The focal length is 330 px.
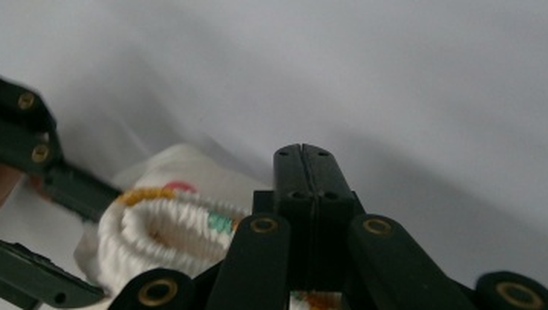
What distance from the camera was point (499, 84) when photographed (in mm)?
116

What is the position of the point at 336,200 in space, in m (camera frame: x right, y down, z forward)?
(0.014, 0.010, 0.075)

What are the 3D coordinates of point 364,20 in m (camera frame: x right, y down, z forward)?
(0.039, -0.058, 0.143)

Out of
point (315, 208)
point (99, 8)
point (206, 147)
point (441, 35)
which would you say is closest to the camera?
point (315, 208)

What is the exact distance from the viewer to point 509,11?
0.398 feet

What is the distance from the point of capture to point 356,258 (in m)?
0.07

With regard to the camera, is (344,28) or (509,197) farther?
(344,28)

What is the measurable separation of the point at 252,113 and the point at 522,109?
102 mm

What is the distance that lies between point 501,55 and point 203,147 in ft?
0.42

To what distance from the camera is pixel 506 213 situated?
0.347 ft

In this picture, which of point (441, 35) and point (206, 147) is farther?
point (206, 147)

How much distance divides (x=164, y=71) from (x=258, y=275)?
157 mm

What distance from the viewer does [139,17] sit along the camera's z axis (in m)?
0.21

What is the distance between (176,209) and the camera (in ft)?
0.36

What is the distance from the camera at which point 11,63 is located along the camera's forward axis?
26.8 cm

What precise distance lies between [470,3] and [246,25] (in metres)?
0.10

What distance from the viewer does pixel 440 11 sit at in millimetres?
132

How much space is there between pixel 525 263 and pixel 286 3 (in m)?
0.14

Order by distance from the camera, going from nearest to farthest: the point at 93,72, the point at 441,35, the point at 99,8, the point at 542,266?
the point at 542,266
the point at 441,35
the point at 93,72
the point at 99,8

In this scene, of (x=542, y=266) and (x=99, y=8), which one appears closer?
(x=542, y=266)

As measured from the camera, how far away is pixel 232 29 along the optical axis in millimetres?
171

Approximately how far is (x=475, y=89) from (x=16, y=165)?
0.562 ft

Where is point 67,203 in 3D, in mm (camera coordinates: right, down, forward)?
(-80, 19, 125)
